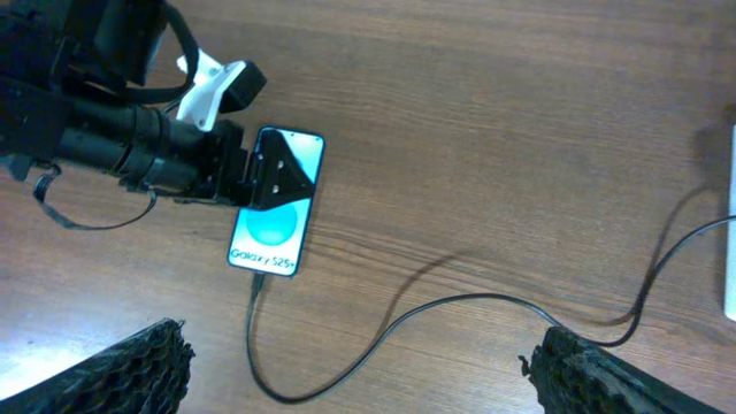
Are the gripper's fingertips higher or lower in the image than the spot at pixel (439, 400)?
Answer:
higher
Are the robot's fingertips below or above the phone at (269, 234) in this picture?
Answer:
below
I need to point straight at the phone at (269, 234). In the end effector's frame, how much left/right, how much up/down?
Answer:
0.104 m left, 0.122 m down
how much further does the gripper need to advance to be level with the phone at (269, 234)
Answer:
0.278 m
